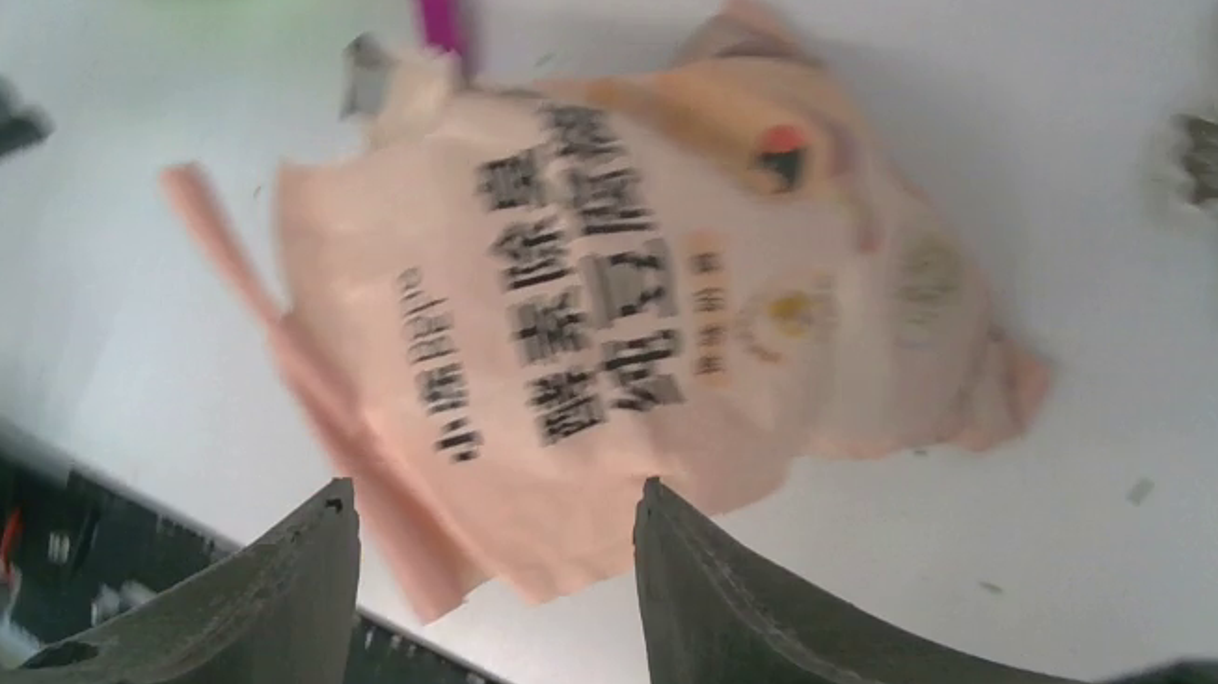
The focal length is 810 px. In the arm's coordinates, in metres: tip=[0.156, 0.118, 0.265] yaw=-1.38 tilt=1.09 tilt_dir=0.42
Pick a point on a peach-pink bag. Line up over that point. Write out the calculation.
Peach-pink bag: at (634, 282)
Spot straight below the gripper: (717, 512)
Gap right in the picture: about 0.000 m
Gap up in the picture: about 0.070 m
Picture right, in the arm's axes = (cos(yaw), sin(yaw)) = (cos(-1.38), sin(-1.38)) = (0.190, -0.982)
Picture up, in the arm's axes = (-sin(yaw), cos(yaw)) = (0.982, 0.190)
Move = gap right * picture right + gap up * picture up = 0.000 * (0.190, -0.982) + 0.070 * (0.982, 0.190) = (0.069, 0.013) m
Goal = tip + move = (0.156, 0.118) + (0.069, 0.013) = (0.225, 0.131) m
Length of the move = sqrt(0.069^2 + 0.013^2) = 0.070 m
Lined up before moving (within 0.02 m)? 0.070 >= 0.02, so no
